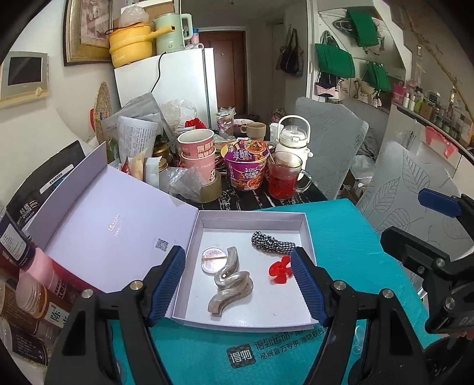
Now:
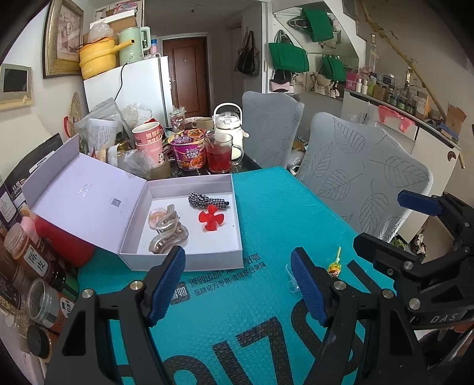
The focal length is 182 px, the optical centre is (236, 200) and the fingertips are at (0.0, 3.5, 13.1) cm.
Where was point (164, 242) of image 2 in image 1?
[228, 302]
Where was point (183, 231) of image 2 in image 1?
[248, 284]
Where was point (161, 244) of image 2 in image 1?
[223, 304]
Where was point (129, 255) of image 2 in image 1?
[183, 320]
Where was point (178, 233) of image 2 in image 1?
[243, 290]
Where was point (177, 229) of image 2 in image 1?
[243, 285]
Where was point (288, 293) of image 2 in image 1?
[353, 355]
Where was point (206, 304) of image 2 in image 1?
[271, 369]
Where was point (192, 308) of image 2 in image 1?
[256, 372]
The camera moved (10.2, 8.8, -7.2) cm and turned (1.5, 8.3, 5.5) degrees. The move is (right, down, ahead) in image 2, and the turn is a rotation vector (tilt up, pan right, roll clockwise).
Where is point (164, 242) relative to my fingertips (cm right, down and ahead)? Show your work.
Match in image 1: (228, 302)
Lens distortion: too large to triangulate
Estimated depth ≈ 32.4 cm
Right of the camera ≈ -13.7 cm
Down from the camera ≈ 8.1 cm
Offset = (right, down, depth) - fingertips = (-13.7, 8.1, 32.4) - (0.0, 3.5, 13.1) = (-13.7, 4.6, 19.3) cm
If I closed now, would that point be between the fingertips? no
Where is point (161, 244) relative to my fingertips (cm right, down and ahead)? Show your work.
Match in image 1: (223, 304)
Lens distortion: too large to triangulate
Estimated depth ≈ 32.0 cm
Right of the camera ≈ -14.3 cm
Down from the camera ≈ 8.4 cm
Offset = (right, down, depth) - fingertips = (-14.3, 8.4, 32.0) - (0.0, 3.5, 13.1) = (-14.3, 4.9, 18.9) cm
If I closed now, would that point be between the fingertips? no
